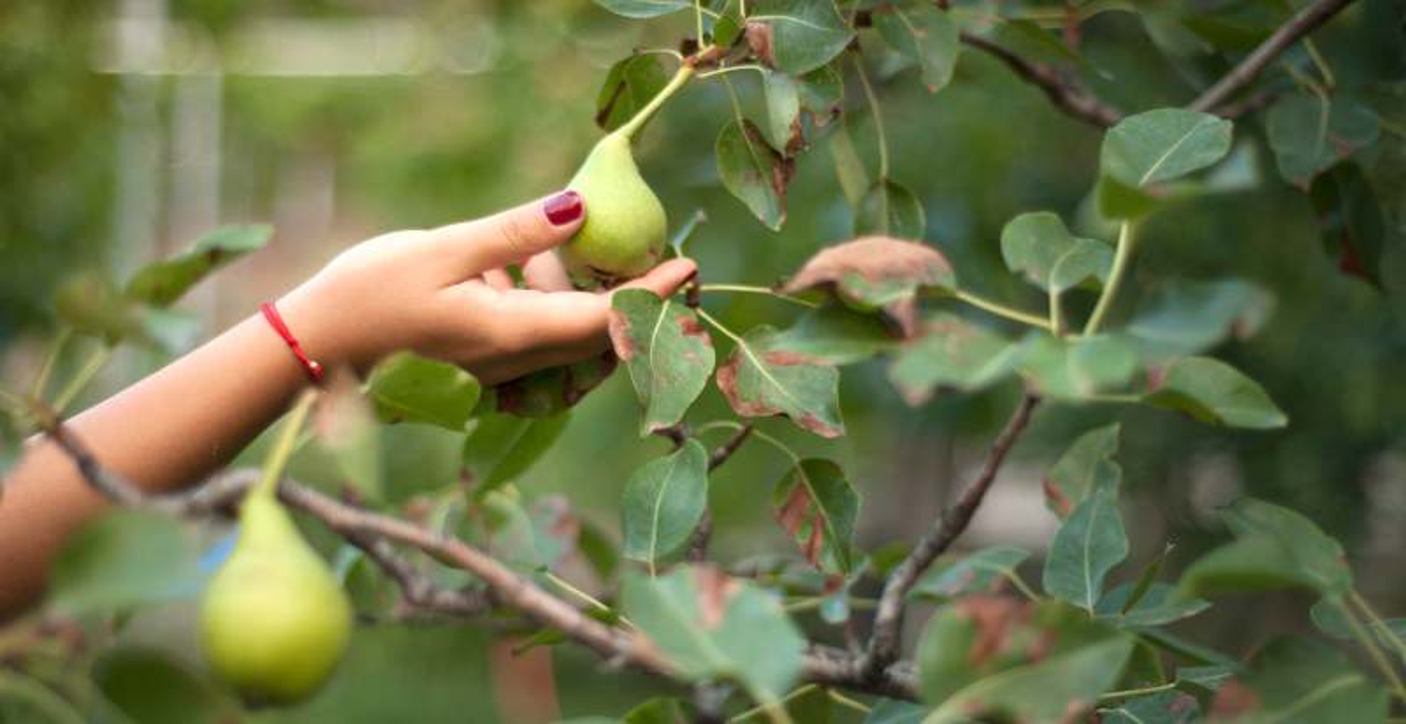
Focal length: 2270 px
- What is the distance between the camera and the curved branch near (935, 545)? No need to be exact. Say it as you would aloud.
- Eighty-nine centimetres
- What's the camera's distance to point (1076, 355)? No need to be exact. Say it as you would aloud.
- Seventy-six centimetres
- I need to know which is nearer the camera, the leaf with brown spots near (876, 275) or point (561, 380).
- The leaf with brown spots near (876, 275)
